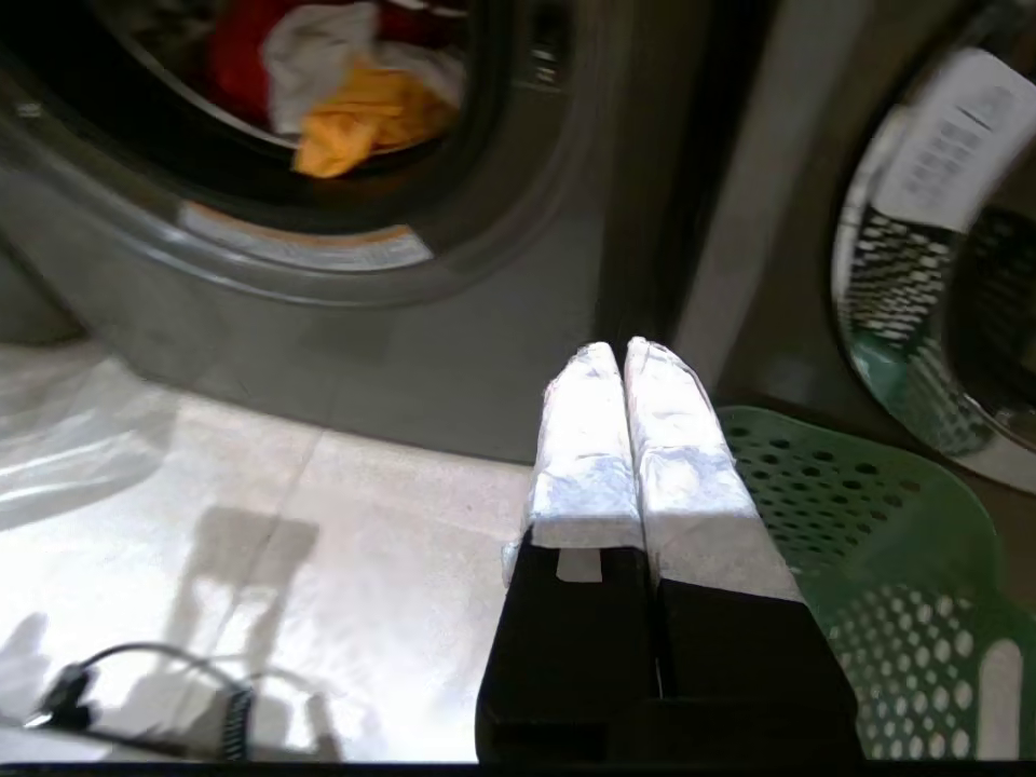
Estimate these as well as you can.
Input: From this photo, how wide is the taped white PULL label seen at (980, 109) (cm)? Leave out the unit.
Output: 5.5
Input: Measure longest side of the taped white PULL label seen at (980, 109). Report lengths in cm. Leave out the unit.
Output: 9.3
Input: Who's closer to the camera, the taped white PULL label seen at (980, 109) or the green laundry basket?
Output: taped white PULL label
